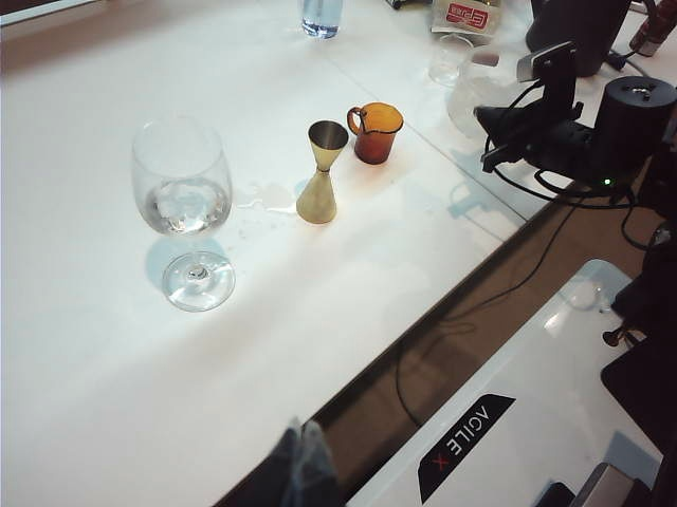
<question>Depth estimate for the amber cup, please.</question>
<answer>About 64.1 cm.</answer>
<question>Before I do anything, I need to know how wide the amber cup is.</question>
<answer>About 5.9 cm.</answer>
